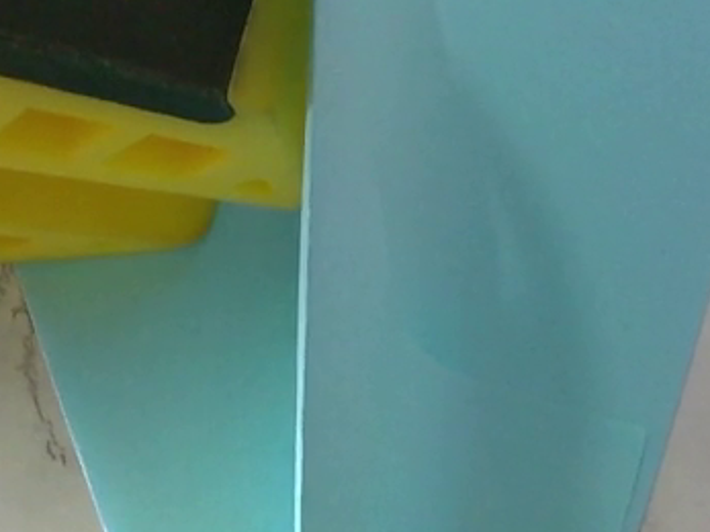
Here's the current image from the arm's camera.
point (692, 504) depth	0.103m
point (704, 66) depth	0.130m
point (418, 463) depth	0.102m
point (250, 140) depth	0.074m
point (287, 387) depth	0.108m
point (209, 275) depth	0.115m
